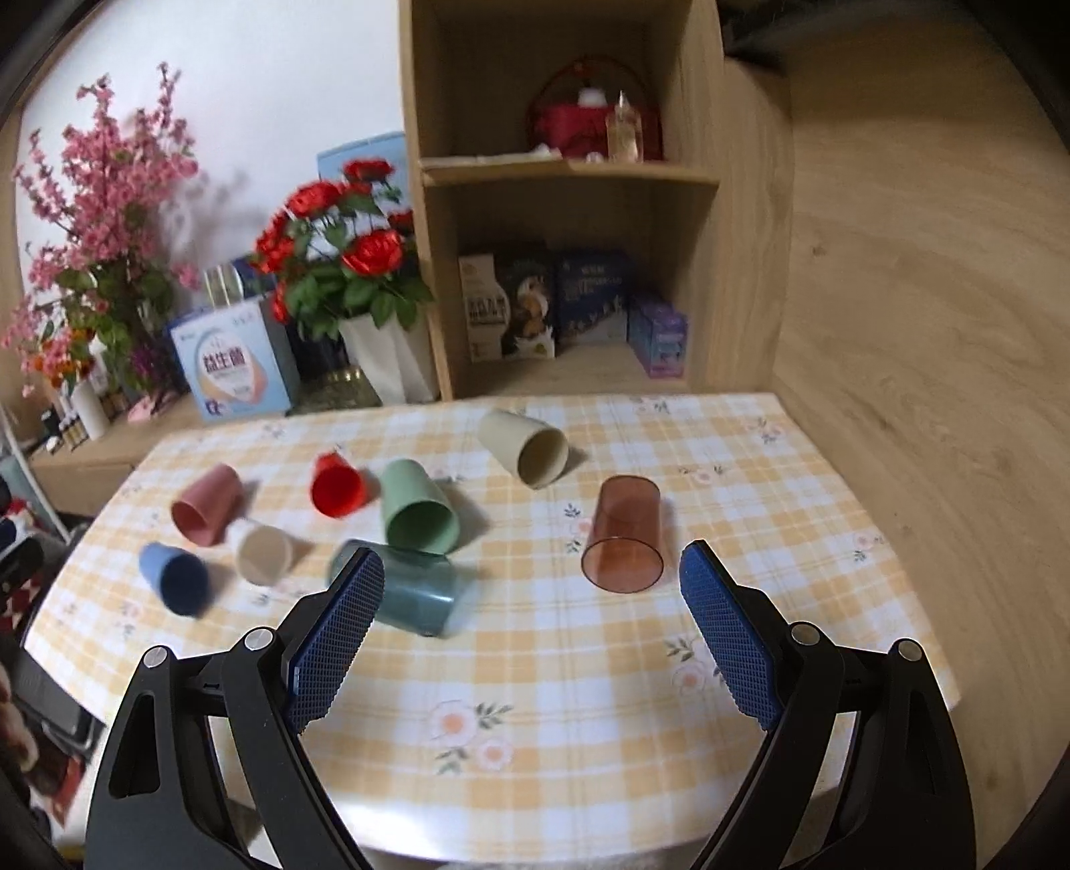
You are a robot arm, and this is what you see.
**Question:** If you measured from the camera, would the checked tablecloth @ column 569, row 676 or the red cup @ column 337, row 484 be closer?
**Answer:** checked tablecloth

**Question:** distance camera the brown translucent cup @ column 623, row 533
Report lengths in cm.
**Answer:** 31

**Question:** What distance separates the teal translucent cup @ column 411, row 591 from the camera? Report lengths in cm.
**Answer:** 28

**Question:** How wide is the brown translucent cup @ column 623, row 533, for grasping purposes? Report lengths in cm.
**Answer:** 6

